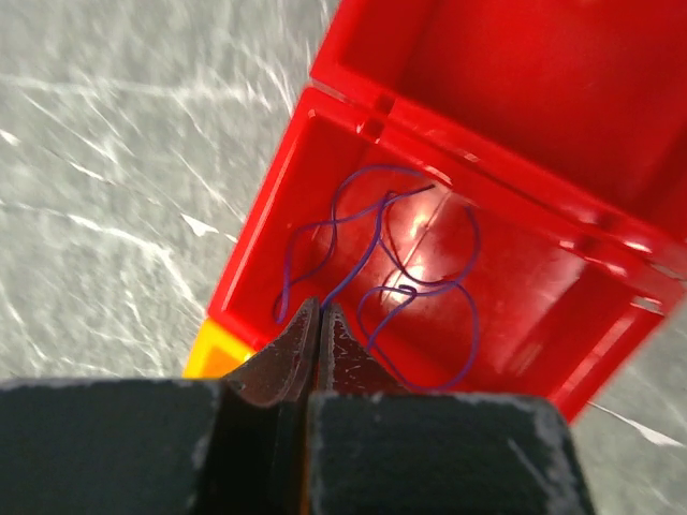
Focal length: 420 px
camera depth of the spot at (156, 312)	12.7 inches
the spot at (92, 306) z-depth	13.6 inches
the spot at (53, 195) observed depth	13.3 inches
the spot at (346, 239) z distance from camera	10.1 inches
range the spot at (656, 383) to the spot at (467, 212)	5.2 inches
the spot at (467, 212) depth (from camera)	9.1 inches
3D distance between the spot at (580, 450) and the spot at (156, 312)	11.8 inches
